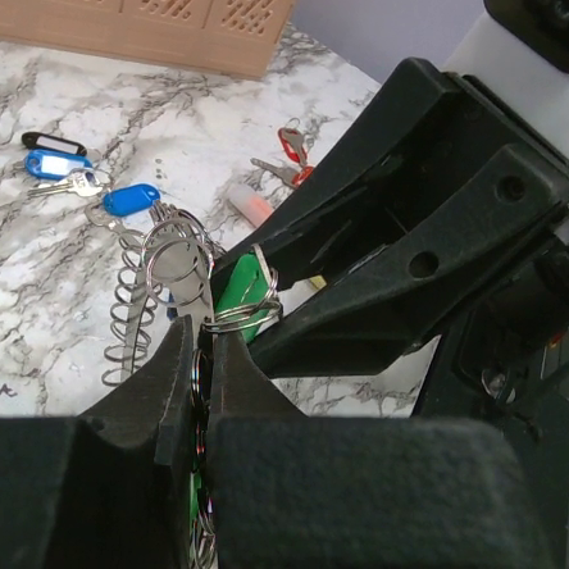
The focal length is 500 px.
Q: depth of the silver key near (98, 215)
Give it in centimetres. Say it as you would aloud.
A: thirty-six centimetres
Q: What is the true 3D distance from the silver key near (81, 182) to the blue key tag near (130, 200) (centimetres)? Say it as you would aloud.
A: four centimetres
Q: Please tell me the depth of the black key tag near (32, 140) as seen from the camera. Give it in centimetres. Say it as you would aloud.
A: thirty-eight centimetres
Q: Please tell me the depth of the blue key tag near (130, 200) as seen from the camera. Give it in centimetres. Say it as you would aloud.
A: thirty-eight centimetres
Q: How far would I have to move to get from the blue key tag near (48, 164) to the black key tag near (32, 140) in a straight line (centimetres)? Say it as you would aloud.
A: three centimetres
